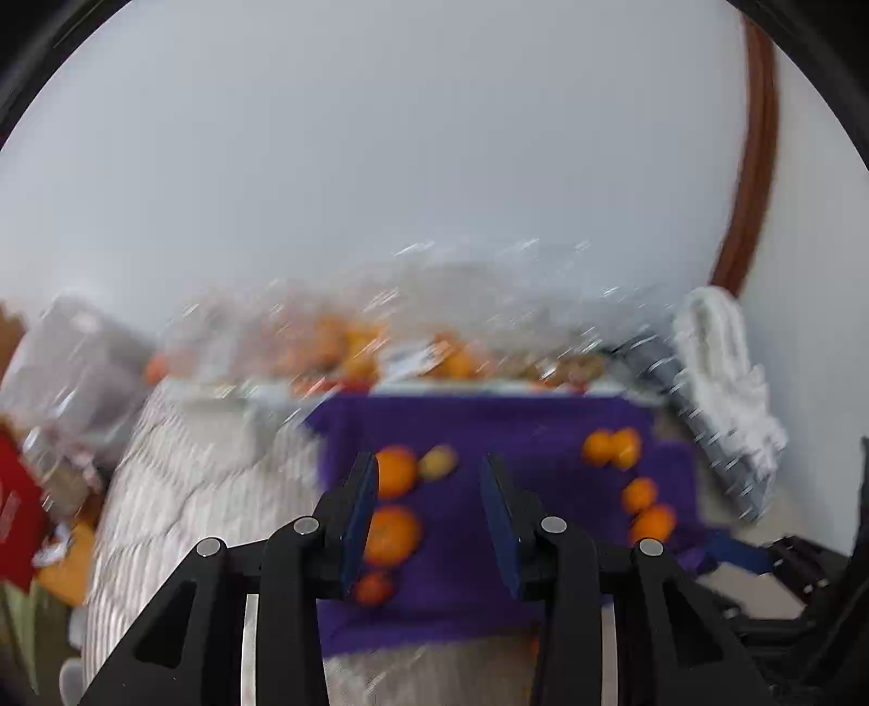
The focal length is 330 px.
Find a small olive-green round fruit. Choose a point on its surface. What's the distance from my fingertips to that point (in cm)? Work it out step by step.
Where the fingertips would meet: pixel (429, 463), depth ≈ 13.1 cm
Small olive-green round fruit: pixel (441, 459), depth ≈ 26.7 cm
Ahead = object depth - fingertip depth = 26.7 - 13.1 = 13.6 cm
Right of the fingertips ≈ 1.0 cm
Down from the fingertips ≈ 3.3 cm
Total distance = √(ahead² + right² + down²) = √(13.6² + 1.0² + 3.3²) = 14.0 cm
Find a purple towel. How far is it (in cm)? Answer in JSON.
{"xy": [451, 594], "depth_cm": 19.9}
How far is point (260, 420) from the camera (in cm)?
29.4
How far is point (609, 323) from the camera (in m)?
0.356
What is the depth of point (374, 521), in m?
0.211
